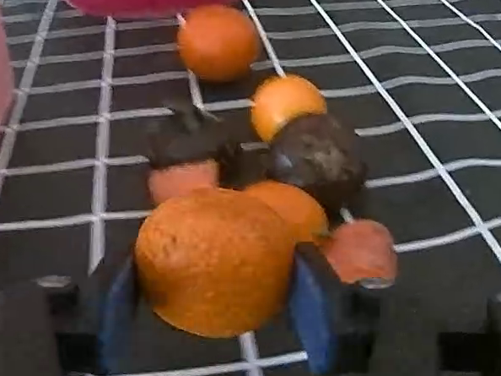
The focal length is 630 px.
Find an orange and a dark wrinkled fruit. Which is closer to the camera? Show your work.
Orange: pixel (212, 252), depth ≈ 12.5 cm
Dark wrinkled fruit: pixel (315, 153), depth ≈ 22.6 cm
Comparison: 12.5 < 22.6
Answer: orange
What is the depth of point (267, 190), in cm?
20.3
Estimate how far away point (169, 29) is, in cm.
39.8
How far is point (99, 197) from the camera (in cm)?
24.9
